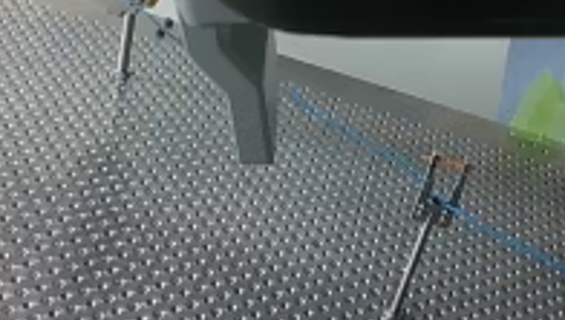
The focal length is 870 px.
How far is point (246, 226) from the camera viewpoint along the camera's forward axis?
0.80 metres

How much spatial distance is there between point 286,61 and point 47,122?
320 mm

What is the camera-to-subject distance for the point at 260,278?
0.75 m

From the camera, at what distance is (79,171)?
814 mm

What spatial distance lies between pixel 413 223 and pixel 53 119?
1.198 ft

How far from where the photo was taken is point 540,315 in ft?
2.58

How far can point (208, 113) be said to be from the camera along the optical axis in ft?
3.09

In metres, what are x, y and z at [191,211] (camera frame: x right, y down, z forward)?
(-0.081, 0.046, 0.802)

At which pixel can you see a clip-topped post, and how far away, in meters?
(445, 180), 0.671 meters

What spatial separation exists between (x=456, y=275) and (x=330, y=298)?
135 millimetres

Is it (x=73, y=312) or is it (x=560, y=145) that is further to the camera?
(x=560, y=145)

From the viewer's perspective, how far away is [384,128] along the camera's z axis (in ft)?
3.27

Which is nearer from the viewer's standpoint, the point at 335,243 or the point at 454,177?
the point at 454,177

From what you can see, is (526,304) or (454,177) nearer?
(454,177)

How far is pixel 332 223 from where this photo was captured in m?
0.83

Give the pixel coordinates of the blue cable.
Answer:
[356, 136]

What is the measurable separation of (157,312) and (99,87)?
12.70 inches

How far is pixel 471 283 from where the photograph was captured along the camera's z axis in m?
0.80

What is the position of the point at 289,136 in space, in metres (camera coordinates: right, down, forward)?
(0.008, -0.025, 0.936)
